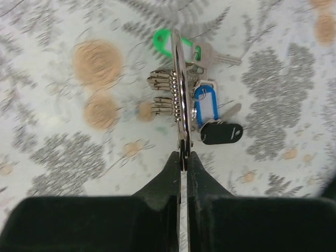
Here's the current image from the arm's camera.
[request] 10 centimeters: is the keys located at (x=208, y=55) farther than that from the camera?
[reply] yes
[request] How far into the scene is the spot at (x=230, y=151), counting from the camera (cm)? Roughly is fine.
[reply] Approximately 24 centimeters.
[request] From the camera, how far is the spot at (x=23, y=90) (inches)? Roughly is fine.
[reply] About 7 inches.
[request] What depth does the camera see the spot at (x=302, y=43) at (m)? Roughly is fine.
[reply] Roughly 0.23 meters.
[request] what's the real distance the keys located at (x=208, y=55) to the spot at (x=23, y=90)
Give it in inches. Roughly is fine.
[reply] Straight line: 6 inches.
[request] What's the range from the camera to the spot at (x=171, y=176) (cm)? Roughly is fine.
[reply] I'd estimate 10 centimeters.
